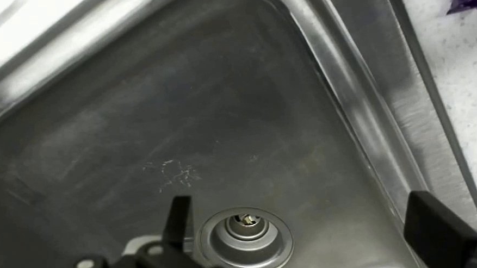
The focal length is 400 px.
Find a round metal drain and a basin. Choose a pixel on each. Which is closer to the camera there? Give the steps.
Round metal drain: pixel (246, 240), depth ~ 50.5 cm
Basin: pixel (171, 84), depth ~ 36.1 cm
Compare the depths: 36.1 < 50.5
Closer to the camera: basin
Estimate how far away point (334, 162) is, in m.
0.405
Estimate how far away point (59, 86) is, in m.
0.352
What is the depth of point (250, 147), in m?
0.404
